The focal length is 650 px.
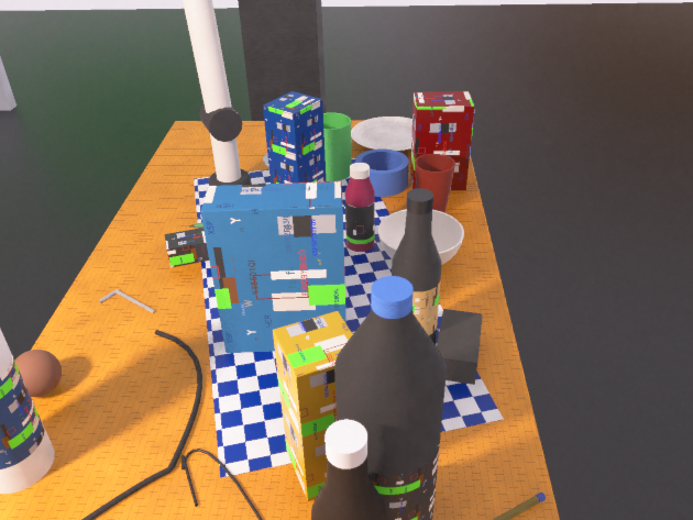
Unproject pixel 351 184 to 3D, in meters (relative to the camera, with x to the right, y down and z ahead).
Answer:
(0.008, -0.116, 0.987)

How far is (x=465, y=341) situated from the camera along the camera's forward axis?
815 millimetres

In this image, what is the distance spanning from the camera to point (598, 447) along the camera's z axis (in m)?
1.617

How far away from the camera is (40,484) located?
0.702 metres

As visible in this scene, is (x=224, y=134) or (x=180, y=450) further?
(x=224, y=134)

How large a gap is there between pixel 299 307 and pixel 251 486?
22.5cm

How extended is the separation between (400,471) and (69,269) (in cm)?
204.3

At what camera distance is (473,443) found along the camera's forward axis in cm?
73.3

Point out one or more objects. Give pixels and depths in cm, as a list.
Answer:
- bottle [395,400]: 47.4 cm
- plate [384,133]: 139.9 cm
- box [274,257]: 77.2 cm

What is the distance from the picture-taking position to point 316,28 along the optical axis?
2367 mm

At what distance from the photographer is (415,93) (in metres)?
1.152

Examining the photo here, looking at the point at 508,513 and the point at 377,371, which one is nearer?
the point at 377,371

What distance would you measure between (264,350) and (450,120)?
528 mm

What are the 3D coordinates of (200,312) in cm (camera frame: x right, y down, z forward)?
(-20.9, 7.6, 93.1)

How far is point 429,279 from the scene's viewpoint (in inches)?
30.17

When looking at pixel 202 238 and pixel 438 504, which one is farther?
pixel 202 238

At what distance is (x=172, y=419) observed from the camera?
772 mm

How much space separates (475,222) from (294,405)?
1.971 feet
